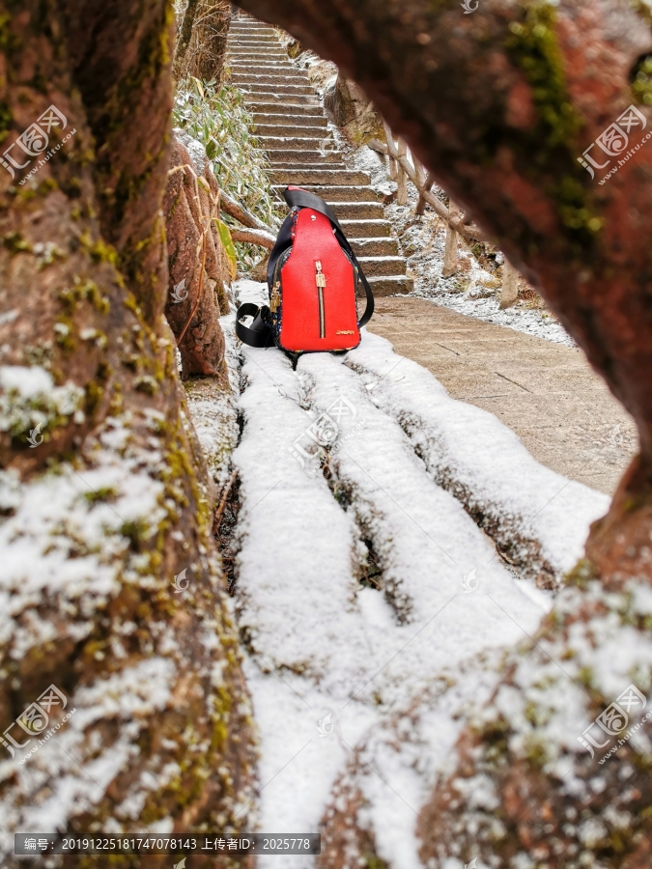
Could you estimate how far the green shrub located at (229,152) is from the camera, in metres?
4.67 m
